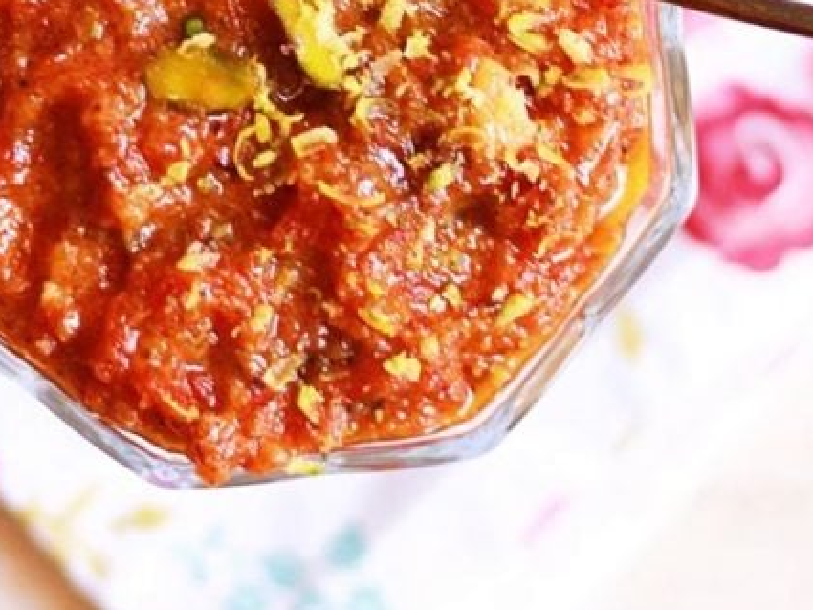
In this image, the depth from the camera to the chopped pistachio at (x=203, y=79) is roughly 32.2 cm.
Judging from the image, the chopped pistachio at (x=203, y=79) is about 1.2 cm long.
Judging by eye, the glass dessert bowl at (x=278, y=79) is 32.4 cm from the camera.
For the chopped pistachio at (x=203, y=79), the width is 0.6 cm.
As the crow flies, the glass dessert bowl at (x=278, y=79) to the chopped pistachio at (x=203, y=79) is 0.8 cm.
